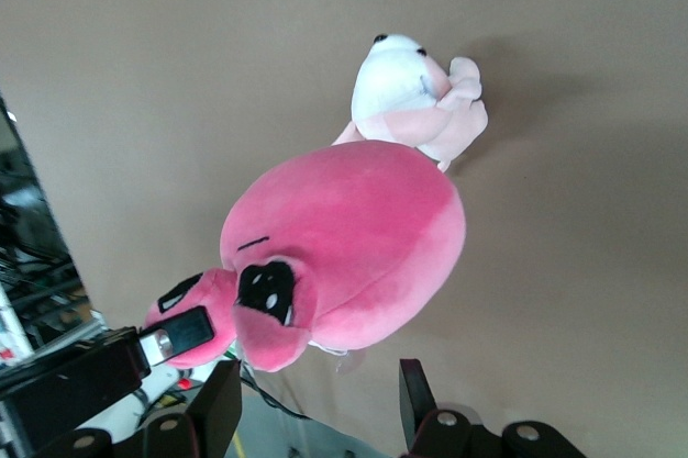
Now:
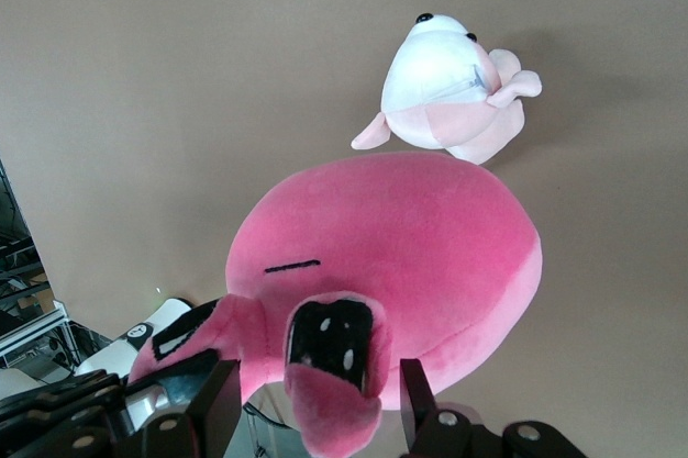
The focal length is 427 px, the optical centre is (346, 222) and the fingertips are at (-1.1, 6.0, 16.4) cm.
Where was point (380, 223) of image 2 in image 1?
[311, 202]
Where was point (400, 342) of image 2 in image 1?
[327, 291]
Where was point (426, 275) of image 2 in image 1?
[344, 238]
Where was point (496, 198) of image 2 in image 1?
[409, 172]
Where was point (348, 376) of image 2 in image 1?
[270, 311]
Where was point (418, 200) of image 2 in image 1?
[340, 181]
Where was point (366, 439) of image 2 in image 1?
[291, 356]
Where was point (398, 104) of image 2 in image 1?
[362, 114]
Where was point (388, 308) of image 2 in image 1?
[313, 265]
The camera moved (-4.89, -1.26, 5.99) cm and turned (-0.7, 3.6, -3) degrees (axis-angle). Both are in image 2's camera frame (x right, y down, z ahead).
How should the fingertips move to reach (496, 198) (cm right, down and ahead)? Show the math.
In image 1: (409, 172)
Lens distortion: small
Corrected for the turn = (409, 172) rotated by (0.7, -3.6, 3) degrees = (385, 170)
Disparity in x = 385 − 496 = -111 px
Pixels from centre = 385 − 346 = 39 px
Depth = (focal length × move right − pixels from centre × move ahead) / disparity = (427 × (-4.89) − 39 × 5.99) / (-111) = (-2088.03 − 233.61) / (-111) = -2321.64 / (-111) = 20.9 cm
Right of the camera = (x − centre x) × depth / focal length = (496 − 346) × 20.9 / 427 = 7.3 cm
Down from the camera = (y − centre y) × depth / focal length = (198 − 222) × 20.9 / 427 = -1.2 cm
From the fingertips = (right, down, depth) − fingertips = (7.3, -1.2, 20.9) − (-1.1, 6.0, 16.4) = (8.4, -7.2, 4.5) cm
Would closing now pinch that exact spot? no
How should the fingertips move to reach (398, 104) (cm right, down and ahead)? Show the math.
In image 1: (362, 114)
Lens distortion: small
Corrected for the turn = (362, 114) rotated by (0.7, -3.6, 3) degrees = (341, 109)
Disparity in x = 341 − 398 = -57 px
Pixels from centre = 341 − 346 = -5 px
Depth = (focal length × move right − pixels from centre × move ahead) / disparity = (427 × (-4.89) − (-5) × 5.99) / (-57) = (-2088.03 − (-29.95)) / (-57) = -2058.08 / (-57) = 36.1 cm
Right of the camera = (x − centre x) × depth / focal length = (398 − 346) × 36.1 / 427 = 4.4 cm
Down from the camera = (y − centre y) × depth / focal length = (104 − 222) × 36.1 / 427 = -10.0 cm
From the fingertips = (right, down, depth) − fingertips = (4.4, -10.0, 36.1) − (-1.1, 6.0, 16.4) = (5.5, -16.0, 19.7) cm
Would closing now pinch that exact spot? no
